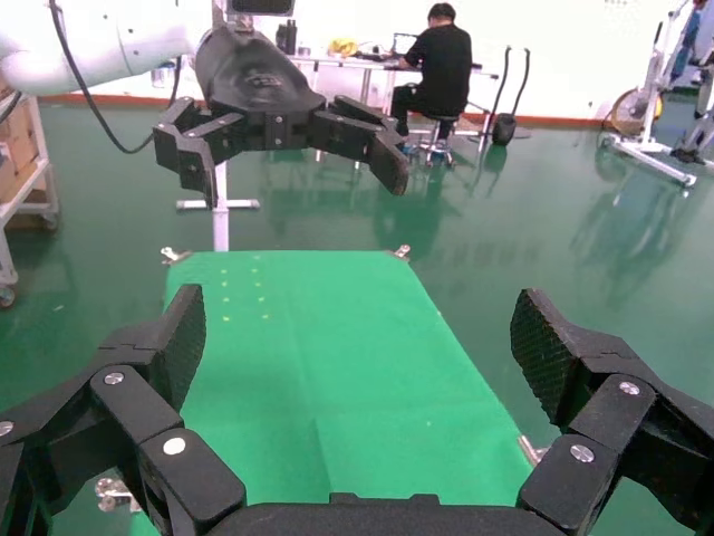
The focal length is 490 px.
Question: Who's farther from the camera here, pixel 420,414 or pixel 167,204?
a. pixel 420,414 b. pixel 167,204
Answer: b

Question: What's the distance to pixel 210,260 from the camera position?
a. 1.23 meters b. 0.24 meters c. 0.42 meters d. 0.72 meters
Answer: a

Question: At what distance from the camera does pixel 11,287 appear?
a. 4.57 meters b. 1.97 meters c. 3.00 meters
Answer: b

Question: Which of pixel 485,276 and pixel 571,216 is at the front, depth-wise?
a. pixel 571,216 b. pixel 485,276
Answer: b

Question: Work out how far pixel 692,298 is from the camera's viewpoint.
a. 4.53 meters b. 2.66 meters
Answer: b

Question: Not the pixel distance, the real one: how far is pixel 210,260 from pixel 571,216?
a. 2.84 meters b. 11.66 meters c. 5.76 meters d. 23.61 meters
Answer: a

